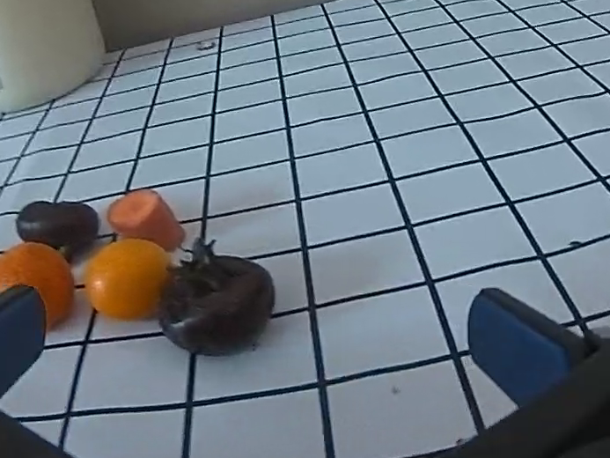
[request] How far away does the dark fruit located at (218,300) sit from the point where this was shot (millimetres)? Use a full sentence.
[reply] The estimated depth of the dark fruit located at (218,300) from the camera is 228 millimetres.
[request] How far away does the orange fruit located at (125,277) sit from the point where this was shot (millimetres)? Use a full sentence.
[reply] The estimated depth of the orange fruit located at (125,277) from the camera is 249 millimetres.
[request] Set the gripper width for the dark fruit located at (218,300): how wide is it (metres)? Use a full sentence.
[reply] The dark fruit located at (218,300) is approximately 0.040 metres in width.
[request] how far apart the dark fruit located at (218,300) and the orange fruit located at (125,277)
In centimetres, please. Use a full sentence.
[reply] The dark fruit located at (218,300) and the orange fruit located at (125,277) are 4.3 centimetres apart.
